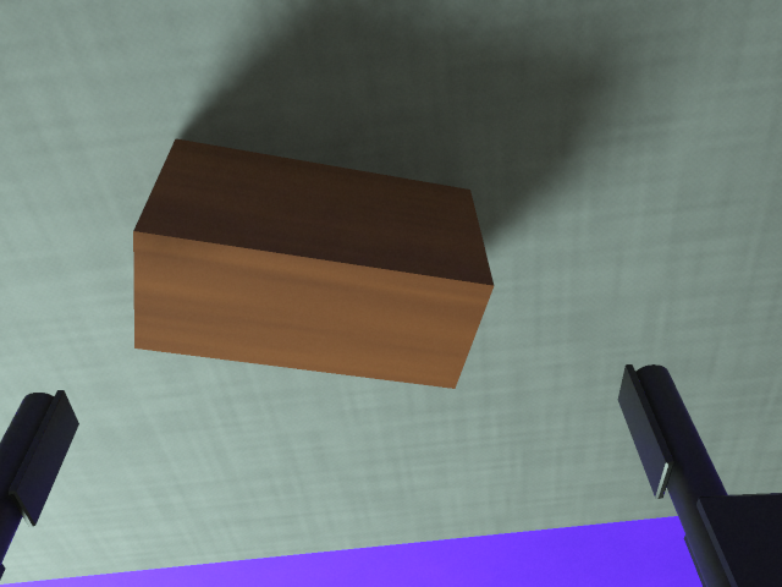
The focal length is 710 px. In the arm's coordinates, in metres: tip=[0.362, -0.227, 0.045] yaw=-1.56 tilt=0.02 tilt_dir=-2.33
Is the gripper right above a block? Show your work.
Block: at (308, 267)
Where the gripper would land: (347, 309)
Error right in the image ≈ -0.007 m
Error up in the image ≈ 0.011 m
Image right, in the arm's axes = (cos(yaw), sin(yaw)) = (cos(-1.56), sin(-1.56)) = (0.011, -1.000)
Image up, in the arm's axes = (-sin(yaw), cos(yaw)) = (1.000, 0.011)
Move = error right × image right + error up × image up = -0.007 × (0.011, -1.000) + 0.011 × (1.000, 0.011) = (0.011, 0.007) m
Target = tip + move = (0.362, -0.227) + (0.011, 0.007) = (0.373, -0.220) m
Length of the move = √(0.011² + 0.007²) = 0.013 m
Lined up (within 0.02 m)? 0.013 < 0.02, so yes
